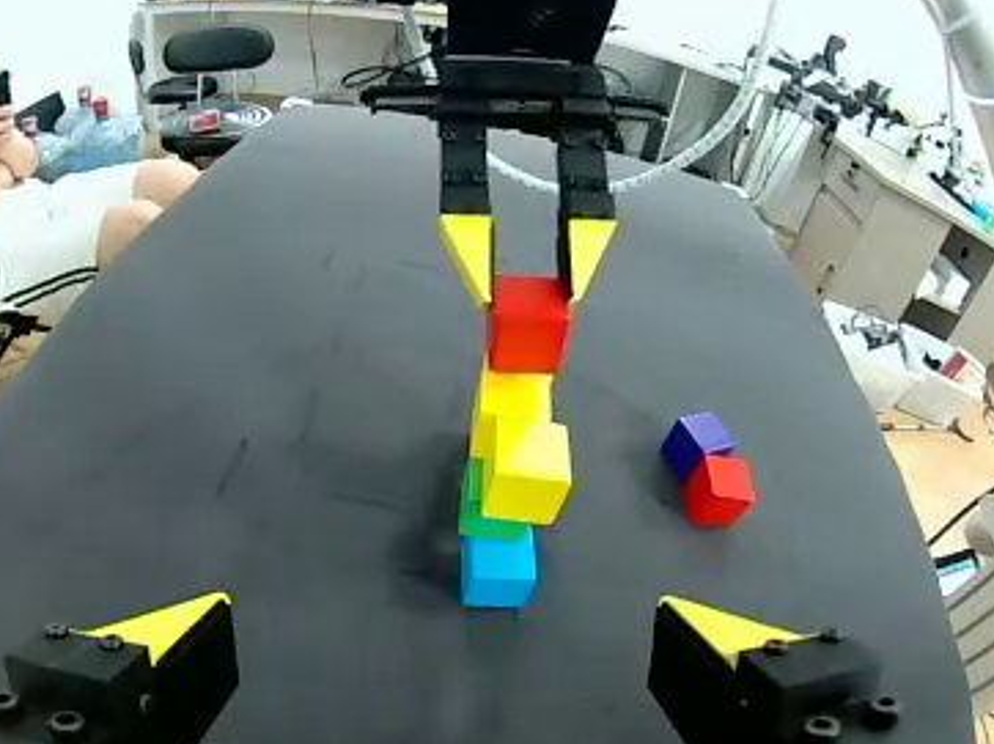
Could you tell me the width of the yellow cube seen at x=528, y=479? 3.3 centimetres
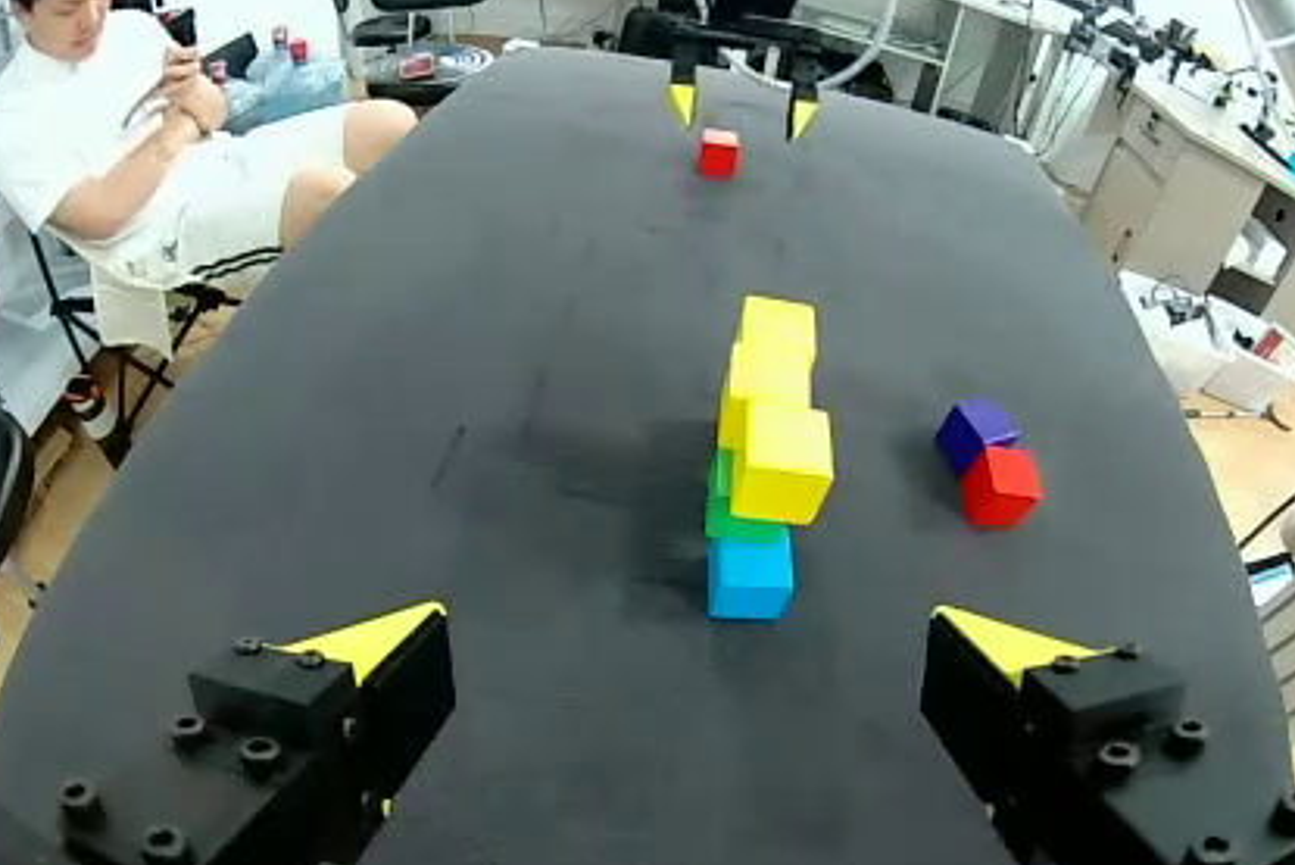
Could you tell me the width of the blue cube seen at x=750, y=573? 3.4 centimetres
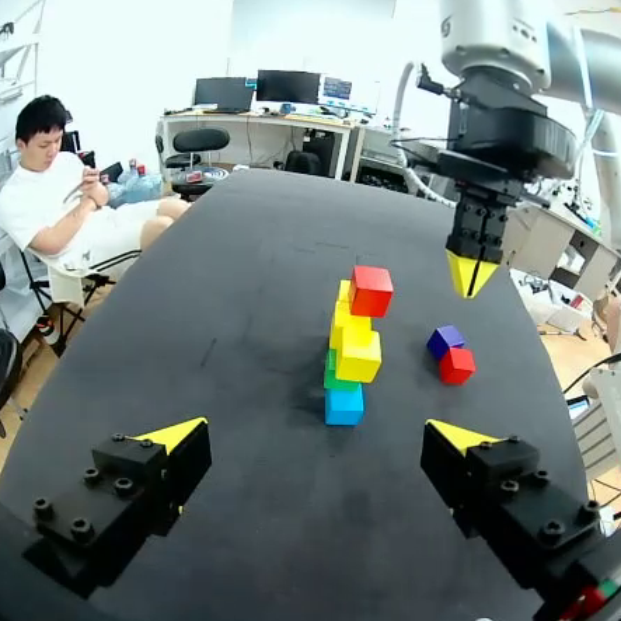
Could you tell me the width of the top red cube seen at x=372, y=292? 3.3 centimetres
